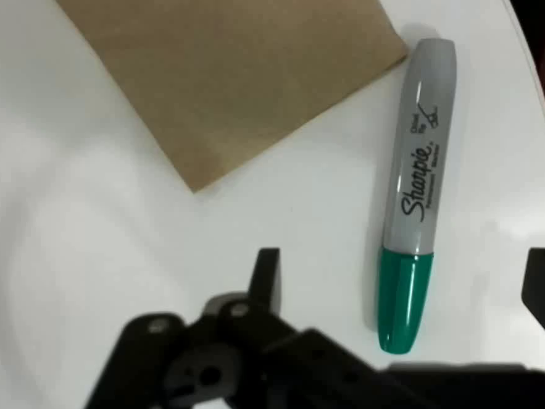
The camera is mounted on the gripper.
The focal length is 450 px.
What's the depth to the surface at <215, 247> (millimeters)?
About 215 millimeters
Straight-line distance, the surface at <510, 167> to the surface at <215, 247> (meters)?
About 0.138 meters
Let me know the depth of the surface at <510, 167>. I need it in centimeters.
About 19.0 centimeters
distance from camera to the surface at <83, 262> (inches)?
About 8.8 inches
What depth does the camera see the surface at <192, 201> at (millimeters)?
About 209 millimeters
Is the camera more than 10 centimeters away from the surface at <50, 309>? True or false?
True
